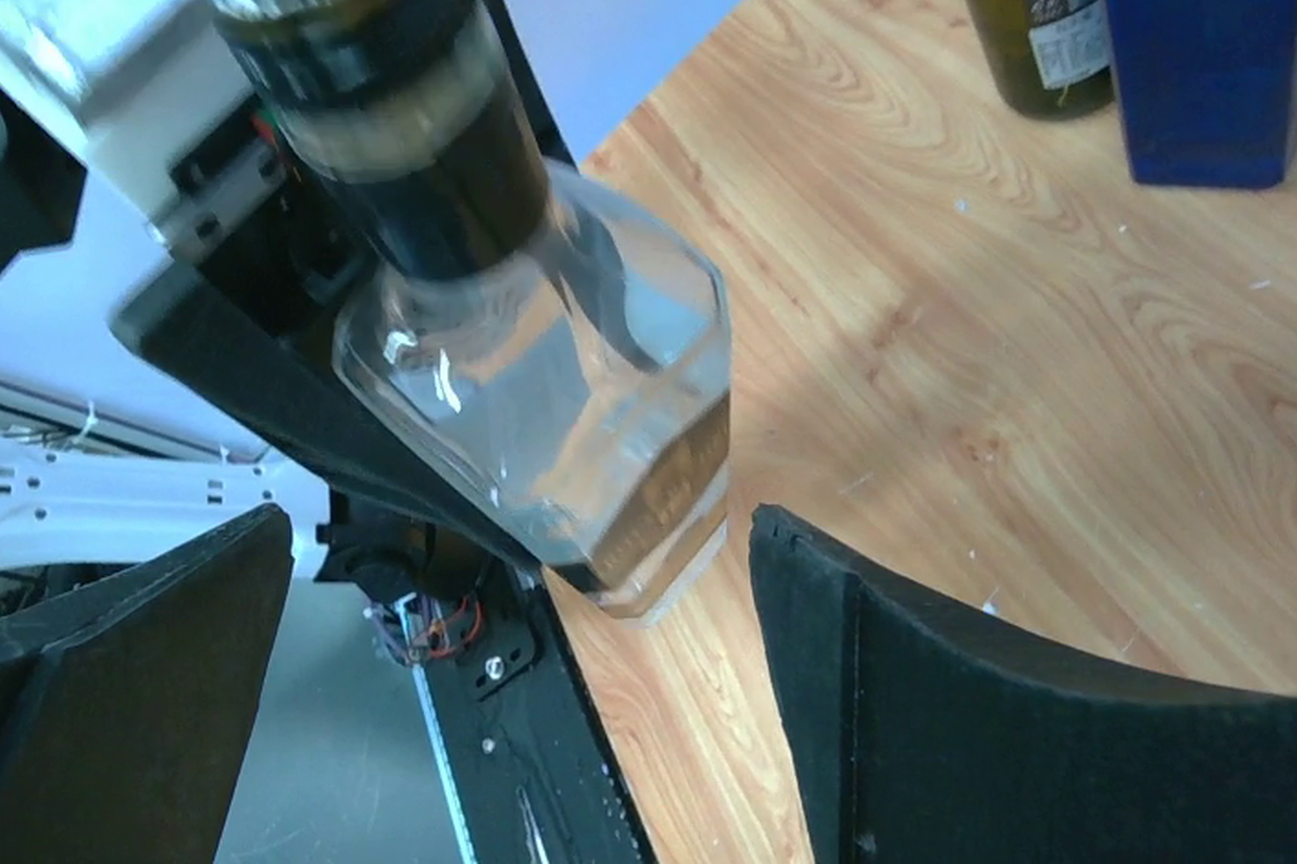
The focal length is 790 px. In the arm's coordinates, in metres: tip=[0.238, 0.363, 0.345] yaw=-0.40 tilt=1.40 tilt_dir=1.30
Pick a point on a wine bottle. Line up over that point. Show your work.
Wine bottle: at (532, 349)
Where the gripper would land: (541, 532)
Offset right in the image ≈ 0.014 m
Offset up in the image ≈ 0.026 m
Image right, in the arm's axes = (cos(yaw), sin(yaw)) = (cos(-0.40), sin(-0.40)) = (0.921, -0.389)
Image up, in the arm's axes = (-sin(yaw), cos(yaw)) = (0.389, 0.921)
Move = offset right · image right + offset up · image up = 0.014 · (0.921, -0.389) + 0.026 · (0.389, 0.921) = (0.023, 0.018) m
New position = tip + move = (0.238, 0.363) + (0.023, 0.018) = (0.261, 0.381) m
Distance to move = √(0.023² + 0.018²) = 0.029 m
Lined up to begin with (within 0.02 m)? 0.029 ≥ 0.02, so no
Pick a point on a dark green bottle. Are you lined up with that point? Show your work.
Dark green bottle: at (1041, 21)
Where the gripper would land: (541, 532)
Offset right in the image ≈ 0.135 m
Offset up in the image ≈ 0.290 m
Image right, in the arm's axes = (cos(yaw), sin(yaw)) = (cos(-0.40), sin(-0.40)) = (0.921, -0.389)
Image up, in the arm's axes = (-sin(yaw), cos(yaw)) = (0.389, 0.921)
Move = offset right · image right + offset up · image up = 0.135 · (0.921, -0.389) + 0.290 · (0.389, 0.921) = (0.237, 0.215) m
New position = tip + move = (0.238, 0.363) + (0.237, 0.215) = (0.475, 0.578) m
Distance to move = √(0.237² + 0.215²) = 0.320 m
Lined up (within 0.02 m)? 0.320 ≥ 0.02, so no
